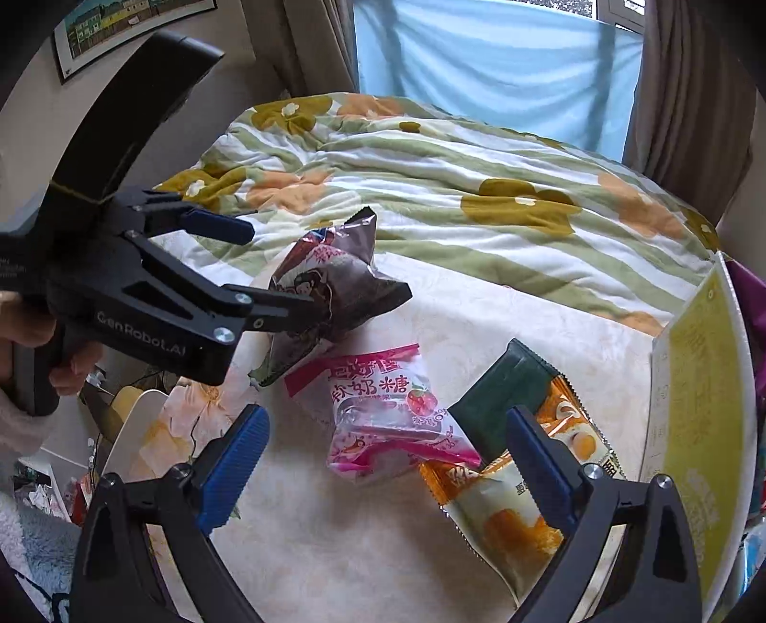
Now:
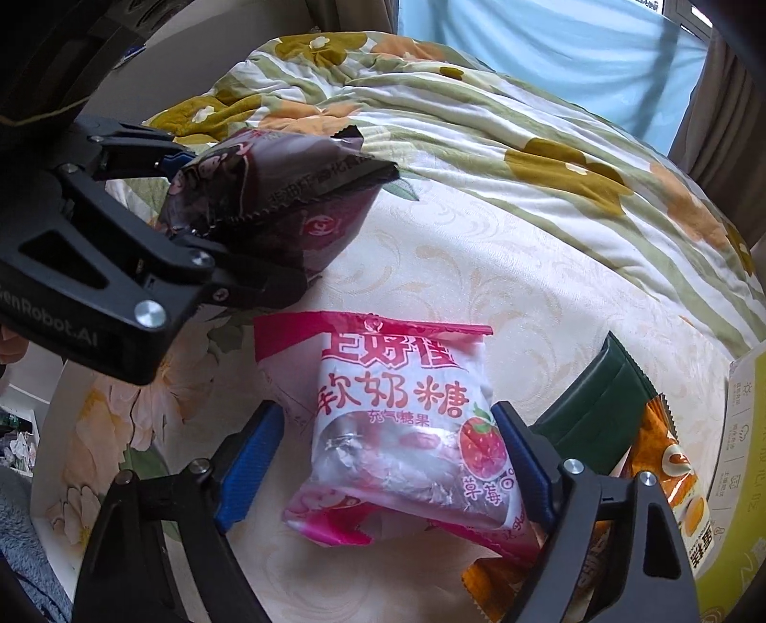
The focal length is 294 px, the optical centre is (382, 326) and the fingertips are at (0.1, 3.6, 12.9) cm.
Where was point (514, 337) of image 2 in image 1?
[441, 351]
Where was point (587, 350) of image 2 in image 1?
[495, 353]
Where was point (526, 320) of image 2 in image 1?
[450, 340]
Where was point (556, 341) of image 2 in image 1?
[471, 350]
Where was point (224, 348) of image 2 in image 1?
[261, 383]
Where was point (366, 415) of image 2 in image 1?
[357, 399]
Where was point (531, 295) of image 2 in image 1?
[453, 324]
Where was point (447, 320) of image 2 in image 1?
[394, 347]
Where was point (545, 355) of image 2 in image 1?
[463, 360]
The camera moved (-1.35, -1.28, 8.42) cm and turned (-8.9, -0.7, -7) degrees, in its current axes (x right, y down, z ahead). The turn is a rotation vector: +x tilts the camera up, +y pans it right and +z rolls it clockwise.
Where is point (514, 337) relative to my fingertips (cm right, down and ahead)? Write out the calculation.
Same point in image 1: (441, 351)
Lens distortion: too large to triangulate
Depth ≈ 11.7 cm
Right of the camera ≈ 5.7 cm
Down from the camera ≈ 0.5 cm
From the fingertips = (right, down, depth) − fingertips = (5.7, 0.5, 11.7) − (0.1, 3.6, 12.9) = (5.6, -3.1, -1.2) cm
Would the fingertips close on that exact spot? no
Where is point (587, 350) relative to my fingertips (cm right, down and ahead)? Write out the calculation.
Same point in image 1: (495, 353)
Lens distortion: too large to triangulate
Depth ≈ 11.0 cm
Right of the camera ≈ 9.4 cm
Down from the camera ≈ 1.1 cm
From the fingertips = (right, down, depth) − fingertips = (9.4, 1.1, 11.0) − (0.1, 3.6, 12.9) = (9.3, -2.5, -1.9) cm
Would the fingertips close on that exact spot? no
